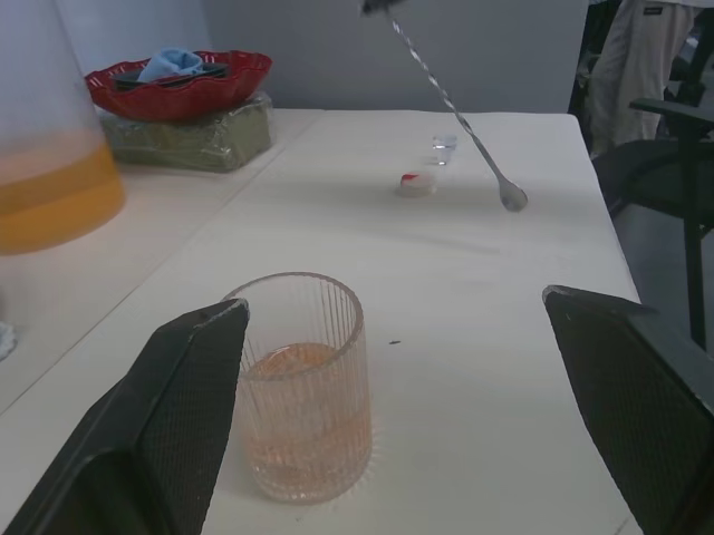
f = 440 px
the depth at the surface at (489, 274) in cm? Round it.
Roughly 35 cm from the viewpoint.
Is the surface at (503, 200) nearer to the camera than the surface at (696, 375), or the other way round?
Pretty sure it's the surface at (696, 375).
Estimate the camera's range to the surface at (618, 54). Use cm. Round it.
I'd say 132 cm.
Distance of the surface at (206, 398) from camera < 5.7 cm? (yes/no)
No
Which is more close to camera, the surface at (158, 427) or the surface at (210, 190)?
Looks like the surface at (158, 427).
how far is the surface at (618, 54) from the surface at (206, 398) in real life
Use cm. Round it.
My estimate is 164 cm.
